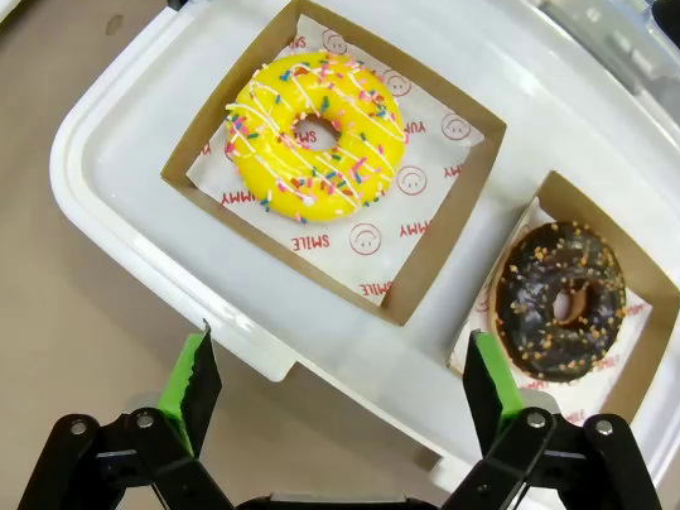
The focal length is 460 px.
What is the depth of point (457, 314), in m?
0.25
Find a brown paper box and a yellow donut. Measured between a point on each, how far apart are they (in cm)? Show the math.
Brown paper box: pixel (424, 263), depth ≈ 23.6 cm
Yellow donut: pixel (300, 182), depth ≈ 21.8 cm
Gap across the image ≈ 7.5 cm
Depth gap = 23.6 - 21.8 = 1.8 cm
Total distance = √(gap across the image² + depth gap²) = √(7.5² + 1.8²) = 7.7 cm
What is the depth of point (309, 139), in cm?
24.6
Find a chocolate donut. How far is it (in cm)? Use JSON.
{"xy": [562, 256], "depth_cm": 22.8}
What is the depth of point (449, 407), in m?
0.24
